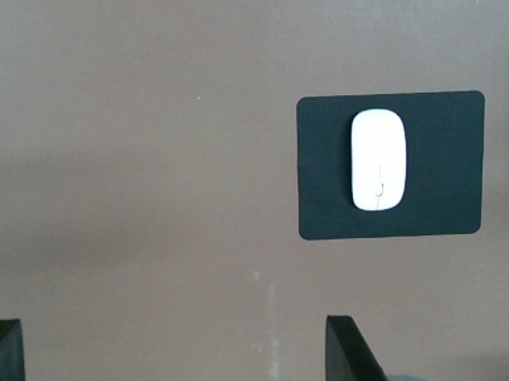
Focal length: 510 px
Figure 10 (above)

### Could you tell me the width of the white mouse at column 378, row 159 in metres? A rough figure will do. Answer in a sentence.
Side to side, the width of the white mouse at column 378, row 159 is about 0.06 m.

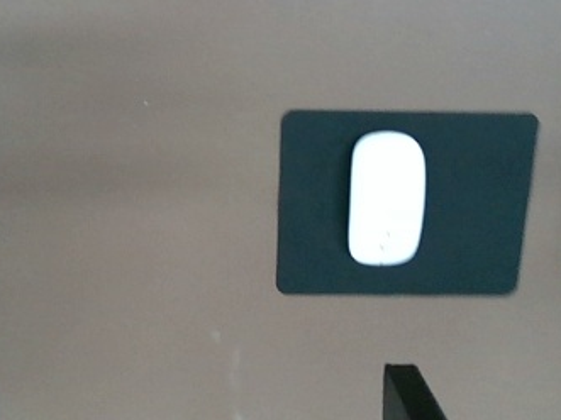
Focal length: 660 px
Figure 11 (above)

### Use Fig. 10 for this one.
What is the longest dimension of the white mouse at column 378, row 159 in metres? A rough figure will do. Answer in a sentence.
The estimate for the length of the white mouse at column 378, row 159 is 0.11 m.

